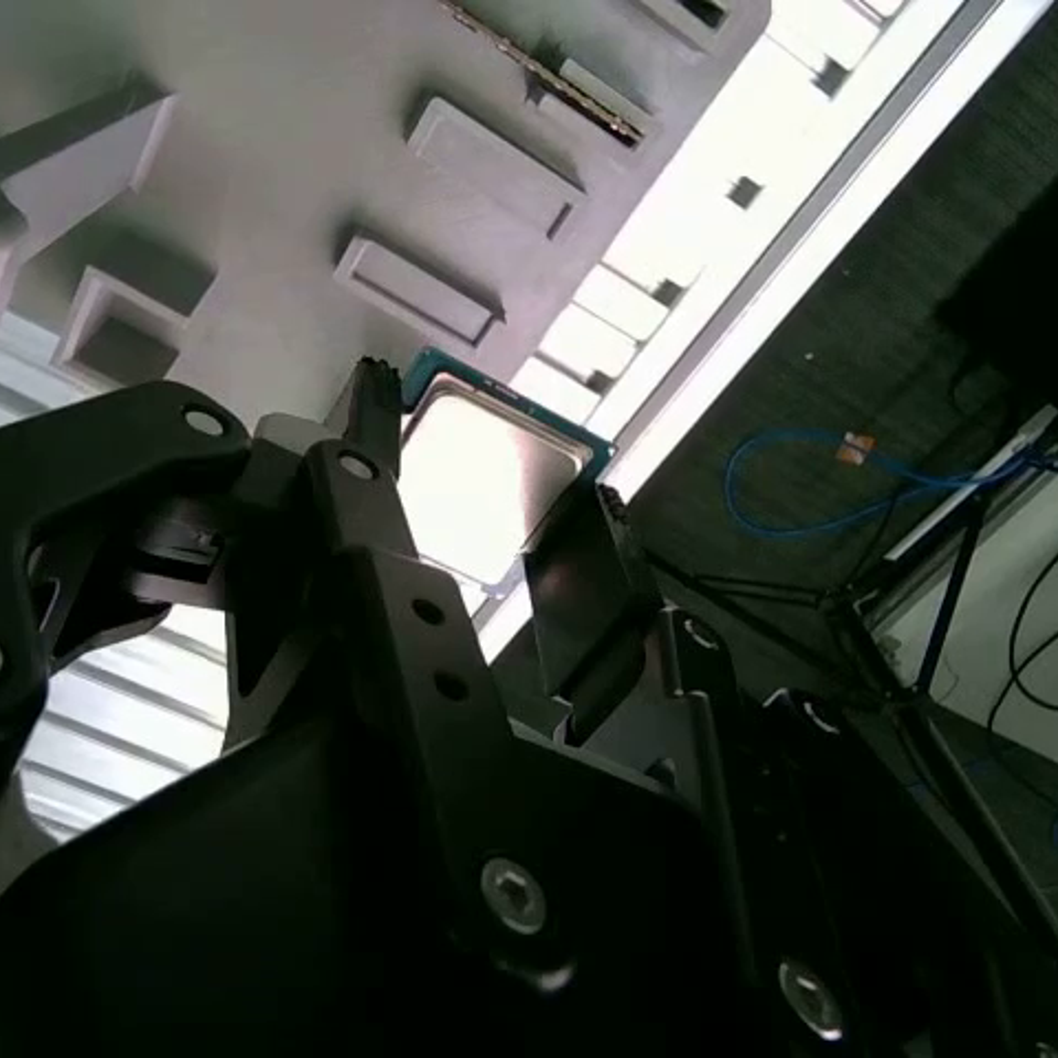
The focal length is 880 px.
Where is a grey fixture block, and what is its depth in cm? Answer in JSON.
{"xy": [455, 142], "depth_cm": 26.3}
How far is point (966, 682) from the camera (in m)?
1.358
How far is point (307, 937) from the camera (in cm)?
6.2
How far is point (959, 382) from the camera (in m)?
1.215
